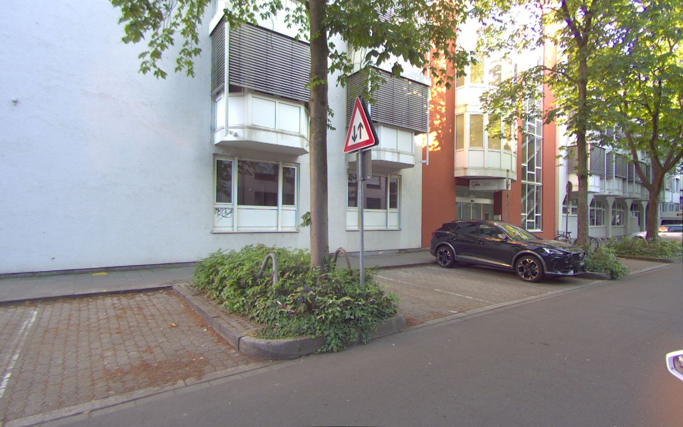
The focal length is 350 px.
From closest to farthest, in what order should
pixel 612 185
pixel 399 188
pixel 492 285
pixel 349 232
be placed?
pixel 492 285 → pixel 349 232 → pixel 399 188 → pixel 612 185

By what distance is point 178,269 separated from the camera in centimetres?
865

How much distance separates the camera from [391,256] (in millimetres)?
12203

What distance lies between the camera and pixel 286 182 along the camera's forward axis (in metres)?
13.9

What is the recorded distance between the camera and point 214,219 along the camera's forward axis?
992 cm

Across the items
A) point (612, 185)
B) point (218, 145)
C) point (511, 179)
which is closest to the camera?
point (218, 145)

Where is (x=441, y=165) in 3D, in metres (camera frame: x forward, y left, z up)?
(16.21, -4.49, 2.22)

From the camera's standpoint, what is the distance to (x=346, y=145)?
529cm

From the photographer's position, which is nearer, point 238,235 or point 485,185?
point 238,235

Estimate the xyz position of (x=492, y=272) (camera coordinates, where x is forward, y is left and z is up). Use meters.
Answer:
(10.09, -4.27, -1.55)

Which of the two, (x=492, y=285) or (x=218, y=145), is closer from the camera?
(x=492, y=285)

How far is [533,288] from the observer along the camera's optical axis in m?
8.05

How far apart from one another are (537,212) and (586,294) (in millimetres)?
16574

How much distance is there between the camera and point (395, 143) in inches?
489

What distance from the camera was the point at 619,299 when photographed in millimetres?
6816

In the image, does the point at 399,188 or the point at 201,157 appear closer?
the point at 201,157

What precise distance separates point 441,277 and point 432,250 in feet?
9.26

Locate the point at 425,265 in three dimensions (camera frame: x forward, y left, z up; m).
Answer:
(11.03, -2.57, -1.49)

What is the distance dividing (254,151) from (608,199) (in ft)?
101

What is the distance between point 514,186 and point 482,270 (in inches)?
469

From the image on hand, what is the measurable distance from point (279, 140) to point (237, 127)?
113 cm

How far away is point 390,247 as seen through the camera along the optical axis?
1401 centimetres

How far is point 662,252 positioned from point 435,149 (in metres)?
10.1
